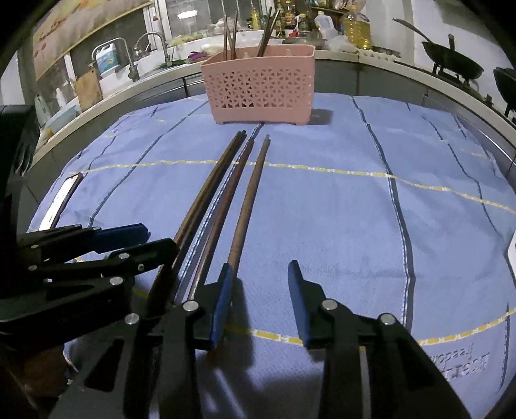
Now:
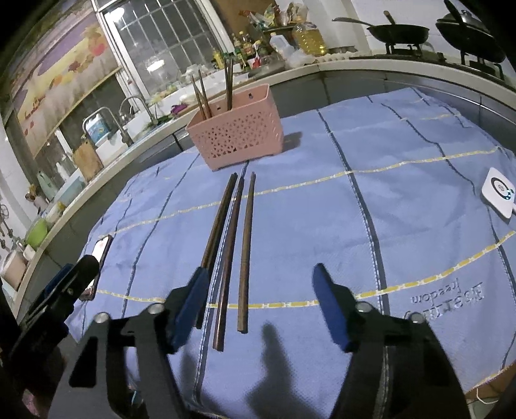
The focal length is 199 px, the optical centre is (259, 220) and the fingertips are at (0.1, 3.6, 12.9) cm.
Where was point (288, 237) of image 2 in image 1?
[303, 238]
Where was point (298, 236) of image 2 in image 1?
[315, 240]
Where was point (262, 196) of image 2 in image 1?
[274, 168]
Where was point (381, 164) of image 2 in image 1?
[423, 181]
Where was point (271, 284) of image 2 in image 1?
[266, 301]
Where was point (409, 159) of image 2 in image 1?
[451, 187]
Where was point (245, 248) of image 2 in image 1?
[239, 231]
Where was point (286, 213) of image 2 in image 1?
[304, 201]
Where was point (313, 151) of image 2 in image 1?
[347, 136]
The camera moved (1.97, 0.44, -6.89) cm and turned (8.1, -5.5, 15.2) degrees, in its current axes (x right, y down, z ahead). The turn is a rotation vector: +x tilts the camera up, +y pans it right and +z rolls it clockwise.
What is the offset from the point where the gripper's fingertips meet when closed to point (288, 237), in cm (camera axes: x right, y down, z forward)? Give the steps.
Same point in image 1: (303, 238)
Lens distortion: small
With the camera's turn undone = (303, 238) rotated by (-8.1, 5.5, -15.2) degrees = (332, 252)
Shift in x = 332 − 288 = 44 px
Pixels from centre = 332 − 259 = 73 px
Depth = (focal length × move right − pixels from centre × move ahead) ÷ shift = (199 × 1.97 − 73 × (-6.89)) ÷ 44 = (392.03 − (-502.97)) ÷ 44 = 895 ÷ 44 = 20.3 cm
Right of the camera = (x − centre x) × depth ÷ focal length = (288 − 259) × 20.3 ÷ 199 = 3.0 cm
Down from the camera = (y − centre y) × depth ÷ focal length = (237 − 220) × 20.3 ÷ 199 = 1.7 cm
Offset = (right, down, depth) − fingertips = (3.0, 1.7, 20.3) − (0.1, 3.6, 12.9) = (2.9, -1.9, 7.4) cm
Between the fingers? no
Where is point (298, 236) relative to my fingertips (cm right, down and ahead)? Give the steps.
Same point in image 1: (315, 240)
Lens distortion: small
With the camera's turn undone = (315, 240) rotated by (-8.1, 5.5, -15.2) degrees = (345, 251)
Shift in x = 345 − 298 = 47 px
Pixels from centre = 345 − 259 = 86 px
Depth = (focal length × move right − pixels from centre × move ahead) ÷ shift = (199 × 1.97 − 86 × (-6.89)) ÷ 47 = (392.03 − (-592.54)) ÷ 47 = 984.57 ÷ 47 = 20.9 cm
Right of the camera = (x − centre x) × depth ÷ focal length = (298 − 259) × 20.9 ÷ 199 = 4.1 cm
Down from the camera = (y − centre y) × depth ÷ focal length = (236 − 220) × 20.9 ÷ 199 = 1.7 cm
Offset = (right, down, depth) − fingertips = (4.1, 1.7, 20.9) − (0.1, 3.6, 12.9) = (4.0, -1.9, 8.0) cm
Between the fingers? no
